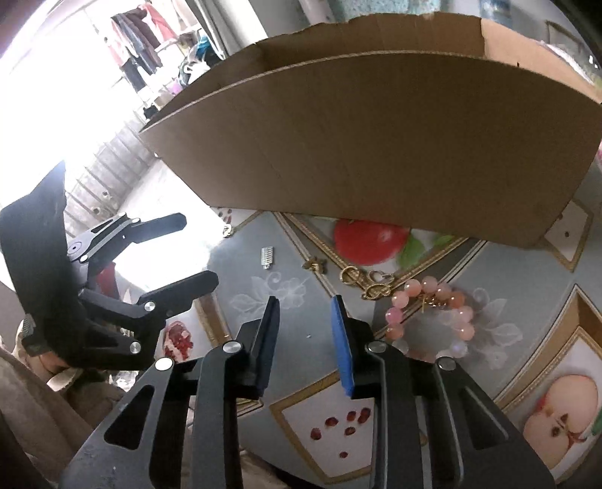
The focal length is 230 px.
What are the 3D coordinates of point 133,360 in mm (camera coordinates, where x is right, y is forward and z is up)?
(-89, 82, -58)

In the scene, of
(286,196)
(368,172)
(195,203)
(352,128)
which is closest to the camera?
(352,128)

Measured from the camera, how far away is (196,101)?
0.095m

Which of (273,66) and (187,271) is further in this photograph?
(273,66)

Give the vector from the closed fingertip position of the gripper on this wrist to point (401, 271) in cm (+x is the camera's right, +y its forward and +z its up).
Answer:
(5.6, 0.2, 2.2)

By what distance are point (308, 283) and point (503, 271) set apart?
0.129 m

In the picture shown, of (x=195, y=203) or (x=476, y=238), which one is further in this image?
(x=195, y=203)

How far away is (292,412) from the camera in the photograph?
110mm

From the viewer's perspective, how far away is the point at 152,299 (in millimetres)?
112

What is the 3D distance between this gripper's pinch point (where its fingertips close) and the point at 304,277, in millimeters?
29

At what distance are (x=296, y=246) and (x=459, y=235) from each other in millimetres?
114

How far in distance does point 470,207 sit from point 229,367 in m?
0.132

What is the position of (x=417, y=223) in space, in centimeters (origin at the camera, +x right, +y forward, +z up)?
(7.0, 13.4, 1.5)

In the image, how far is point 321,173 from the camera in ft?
0.407

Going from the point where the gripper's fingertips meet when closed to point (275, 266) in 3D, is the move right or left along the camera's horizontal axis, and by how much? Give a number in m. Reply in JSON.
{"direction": "left", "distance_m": 0.024}

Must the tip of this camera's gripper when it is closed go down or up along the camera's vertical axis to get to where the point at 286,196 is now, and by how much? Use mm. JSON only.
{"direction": "up", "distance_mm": 72}

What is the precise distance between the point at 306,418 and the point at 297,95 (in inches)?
6.38

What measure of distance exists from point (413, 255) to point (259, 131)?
0.115m

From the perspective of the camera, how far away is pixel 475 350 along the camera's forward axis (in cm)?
9.2

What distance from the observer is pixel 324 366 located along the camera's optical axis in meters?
0.119

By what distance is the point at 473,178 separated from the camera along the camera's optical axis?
8.2 centimetres

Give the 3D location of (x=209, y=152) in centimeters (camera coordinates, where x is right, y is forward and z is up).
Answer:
(-6.7, 13.8, 6.4)

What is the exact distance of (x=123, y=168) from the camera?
1.665 meters

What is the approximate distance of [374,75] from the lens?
60 mm

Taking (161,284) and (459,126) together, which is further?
(161,284)

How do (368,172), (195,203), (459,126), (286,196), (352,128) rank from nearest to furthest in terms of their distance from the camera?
(459,126)
(352,128)
(368,172)
(286,196)
(195,203)
